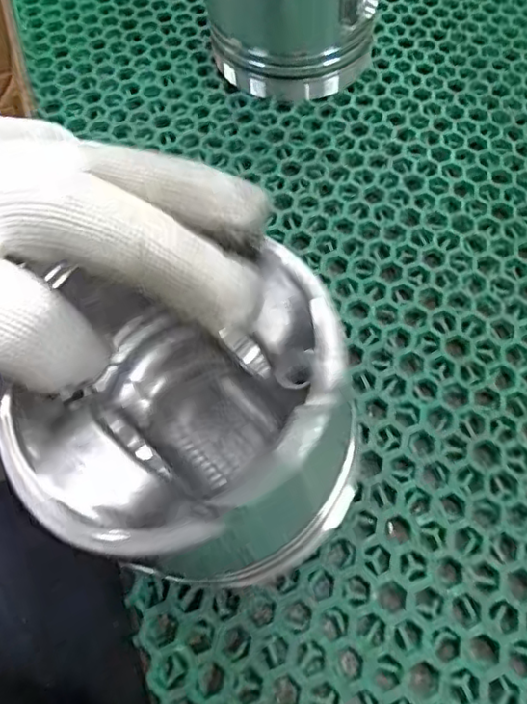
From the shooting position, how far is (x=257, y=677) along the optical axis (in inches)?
8.31

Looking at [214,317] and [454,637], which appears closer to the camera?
[214,317]

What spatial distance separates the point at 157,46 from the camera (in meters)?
0.32

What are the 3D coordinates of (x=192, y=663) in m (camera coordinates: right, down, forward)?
(-0.022, 0.096, 0.212)

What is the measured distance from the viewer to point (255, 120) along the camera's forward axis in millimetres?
300

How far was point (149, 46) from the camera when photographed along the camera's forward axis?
0.33 metres

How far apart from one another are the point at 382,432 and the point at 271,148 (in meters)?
0.15

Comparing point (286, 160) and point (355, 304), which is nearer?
point (355, 304)

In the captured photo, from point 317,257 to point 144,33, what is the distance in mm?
183

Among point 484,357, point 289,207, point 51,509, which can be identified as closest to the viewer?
point 51,509

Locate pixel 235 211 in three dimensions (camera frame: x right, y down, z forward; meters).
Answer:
(-0.007, -0.038, 0.155)

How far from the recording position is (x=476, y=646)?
211 millimetres

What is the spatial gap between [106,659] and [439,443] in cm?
22.6

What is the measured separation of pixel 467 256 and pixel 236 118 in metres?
0.14

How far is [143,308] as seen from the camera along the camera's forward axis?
0.676ft

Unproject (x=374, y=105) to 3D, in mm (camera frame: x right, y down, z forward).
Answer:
(59, -132, 300)

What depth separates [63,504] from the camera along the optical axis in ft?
0.50

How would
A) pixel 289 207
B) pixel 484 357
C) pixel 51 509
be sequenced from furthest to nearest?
1. pixel 289 207
2. pixel 484 357
3. pixel 51 509

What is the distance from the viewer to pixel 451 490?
22.5 cm

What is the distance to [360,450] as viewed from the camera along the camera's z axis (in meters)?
0.23

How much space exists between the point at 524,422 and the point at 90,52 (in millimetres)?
294

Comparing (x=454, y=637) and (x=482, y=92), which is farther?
(x=482, y=92)

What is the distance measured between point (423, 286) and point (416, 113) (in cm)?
10.4
